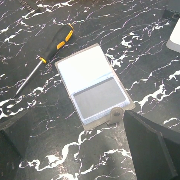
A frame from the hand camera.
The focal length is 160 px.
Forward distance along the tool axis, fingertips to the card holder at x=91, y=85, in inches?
5.3
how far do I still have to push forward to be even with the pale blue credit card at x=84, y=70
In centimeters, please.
16.3
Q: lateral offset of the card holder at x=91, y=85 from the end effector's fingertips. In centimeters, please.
right by 2.6
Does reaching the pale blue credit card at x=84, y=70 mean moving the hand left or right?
right
